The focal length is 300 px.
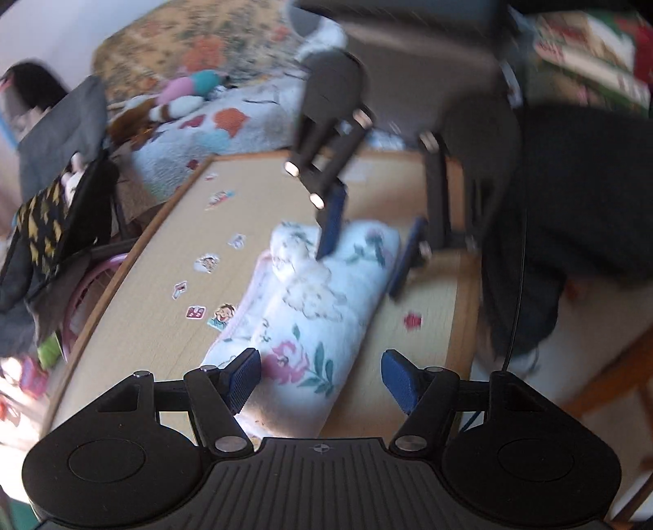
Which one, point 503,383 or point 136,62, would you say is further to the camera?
point 136,62

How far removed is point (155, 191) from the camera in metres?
0.890

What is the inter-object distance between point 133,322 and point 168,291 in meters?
0.053

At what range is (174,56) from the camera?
3.000 feet

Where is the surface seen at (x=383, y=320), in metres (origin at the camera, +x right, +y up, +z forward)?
(0.043, -0.027, 0.210)

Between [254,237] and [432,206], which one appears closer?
[432,206]

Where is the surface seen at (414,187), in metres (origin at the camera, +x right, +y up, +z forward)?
(0.091, 0.094, 0.286)

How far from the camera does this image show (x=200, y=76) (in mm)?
863

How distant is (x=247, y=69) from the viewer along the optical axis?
0.973 m

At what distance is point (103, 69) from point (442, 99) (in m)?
1.660

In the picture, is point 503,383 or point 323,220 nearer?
point 503,383

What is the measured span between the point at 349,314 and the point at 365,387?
52 mm

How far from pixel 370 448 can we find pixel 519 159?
12.4 centimetres

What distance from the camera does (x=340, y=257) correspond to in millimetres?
188

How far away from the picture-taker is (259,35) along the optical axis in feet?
2.824

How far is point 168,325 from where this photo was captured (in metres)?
0.264

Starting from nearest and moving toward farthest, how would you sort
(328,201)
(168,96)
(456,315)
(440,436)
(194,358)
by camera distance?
(440,436) → (328,201) → (456,315) → (194,358) → (168,96)

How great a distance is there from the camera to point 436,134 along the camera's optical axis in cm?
12.0

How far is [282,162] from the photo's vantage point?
0.374 meters

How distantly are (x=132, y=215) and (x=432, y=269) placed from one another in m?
1.122

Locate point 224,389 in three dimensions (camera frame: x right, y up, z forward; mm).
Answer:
(-35, -38, 101)

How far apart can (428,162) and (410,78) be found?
0.134ft

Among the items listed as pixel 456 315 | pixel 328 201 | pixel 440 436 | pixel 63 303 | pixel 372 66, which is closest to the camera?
pixel 440 436
